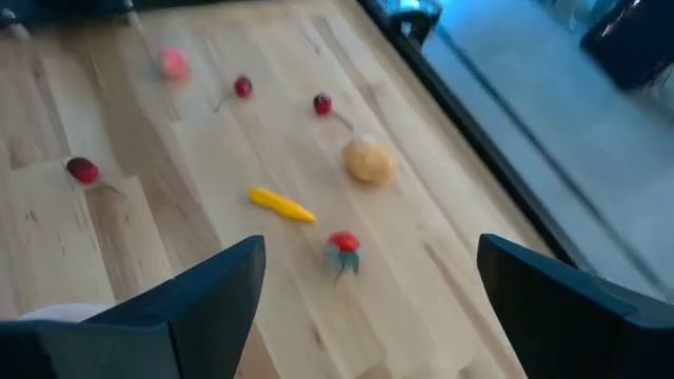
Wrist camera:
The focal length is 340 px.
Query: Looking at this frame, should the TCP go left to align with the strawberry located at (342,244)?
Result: Yes
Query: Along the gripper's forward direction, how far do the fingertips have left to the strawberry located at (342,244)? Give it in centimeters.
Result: Around 17.1 centimeters to go.
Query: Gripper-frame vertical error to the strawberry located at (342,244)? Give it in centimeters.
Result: You'd move 9.5 centimeters down.
